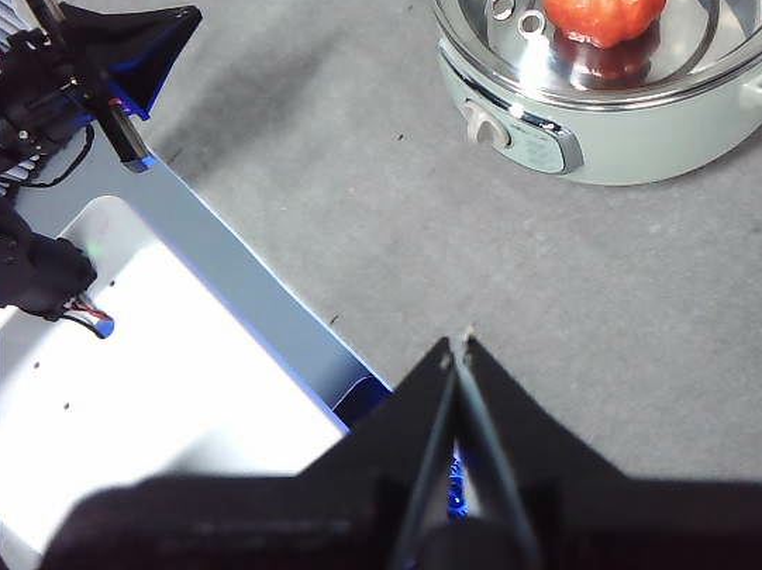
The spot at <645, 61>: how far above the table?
approx. 2.8 centimeters
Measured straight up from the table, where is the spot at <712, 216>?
approx. 0.0 centimeters
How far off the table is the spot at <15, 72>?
approx. 17.7 centimeters
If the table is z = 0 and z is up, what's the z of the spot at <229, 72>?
approx. 0.0 centimeters
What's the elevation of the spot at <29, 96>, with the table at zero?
approx. 16.9 centimeters
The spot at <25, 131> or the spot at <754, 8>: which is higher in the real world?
the spot at <25, 131>
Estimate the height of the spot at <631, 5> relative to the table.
approx. 9.9 centimeters
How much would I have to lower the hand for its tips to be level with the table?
approx. 32.7 centimeters
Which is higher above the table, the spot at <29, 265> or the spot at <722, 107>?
the spot at <722, 107>
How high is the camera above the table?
approx. 45.8 centimeters
